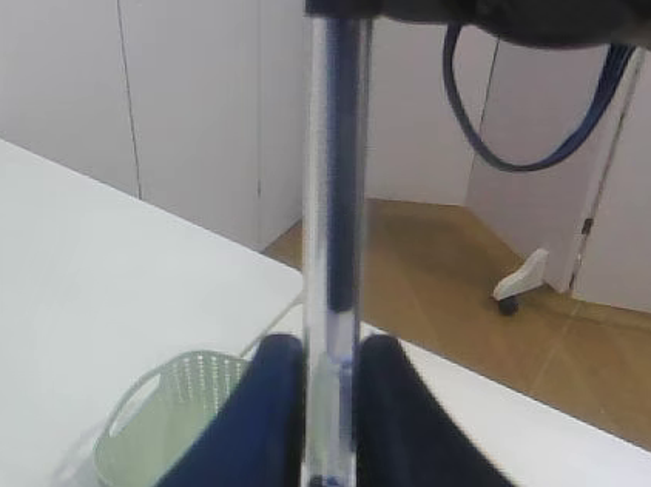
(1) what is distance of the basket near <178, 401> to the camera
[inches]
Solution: About 26.9 in.
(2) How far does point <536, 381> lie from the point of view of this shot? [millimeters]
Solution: About 1818 mm.
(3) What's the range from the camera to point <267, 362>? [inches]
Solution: About 4.2 in.
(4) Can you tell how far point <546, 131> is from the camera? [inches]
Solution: About 69.0 in.
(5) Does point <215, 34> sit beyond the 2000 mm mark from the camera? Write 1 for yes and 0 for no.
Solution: 0
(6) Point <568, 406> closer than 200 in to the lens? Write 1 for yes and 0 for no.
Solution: 1
